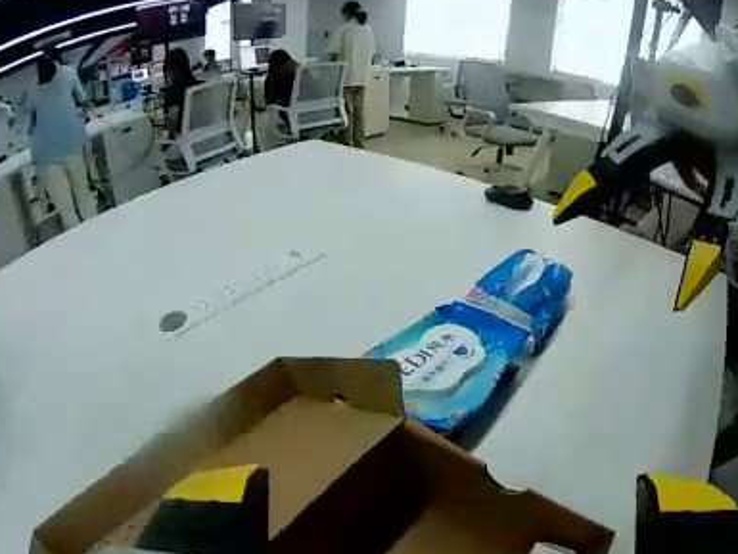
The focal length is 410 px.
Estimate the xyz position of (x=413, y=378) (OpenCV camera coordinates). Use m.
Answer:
(0.037, 0.088, 0.342)

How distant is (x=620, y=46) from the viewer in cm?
312.6

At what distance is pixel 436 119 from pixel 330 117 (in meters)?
1.95

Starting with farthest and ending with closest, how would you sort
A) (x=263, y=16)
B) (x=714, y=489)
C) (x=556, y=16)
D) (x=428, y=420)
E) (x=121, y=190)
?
(x=556, y=16) → (x=263, y=16) → (x=121, y=190) → (x=428, y=420) → (x=714, y=489)

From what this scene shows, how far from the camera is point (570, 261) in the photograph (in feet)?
1.89

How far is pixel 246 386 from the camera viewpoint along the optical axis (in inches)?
13.43

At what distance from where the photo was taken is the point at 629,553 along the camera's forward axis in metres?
0.21

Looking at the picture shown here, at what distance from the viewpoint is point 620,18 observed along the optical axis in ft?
9.79

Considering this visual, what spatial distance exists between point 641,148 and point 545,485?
0.931 ft

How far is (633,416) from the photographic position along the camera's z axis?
32.1 centimetres

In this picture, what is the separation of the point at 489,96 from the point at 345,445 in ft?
10.43

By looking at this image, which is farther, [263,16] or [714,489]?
[263,16]

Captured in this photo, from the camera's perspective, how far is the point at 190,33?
2.50m

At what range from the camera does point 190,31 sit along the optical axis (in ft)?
8.17

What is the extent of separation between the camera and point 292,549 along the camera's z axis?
0.639 feet

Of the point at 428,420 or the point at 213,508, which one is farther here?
the point at 428,420

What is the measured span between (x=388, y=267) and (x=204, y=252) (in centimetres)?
31.2

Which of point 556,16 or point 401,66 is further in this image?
point 401,66

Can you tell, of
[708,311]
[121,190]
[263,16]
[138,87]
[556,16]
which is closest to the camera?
[708,311]

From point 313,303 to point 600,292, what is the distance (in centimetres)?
39.6

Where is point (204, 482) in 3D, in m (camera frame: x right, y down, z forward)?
(-0.047, 0.053, 0.093)

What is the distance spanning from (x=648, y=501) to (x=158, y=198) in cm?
102.6

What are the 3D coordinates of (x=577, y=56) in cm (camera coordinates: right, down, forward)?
(212.8, -245.2, 347.9)
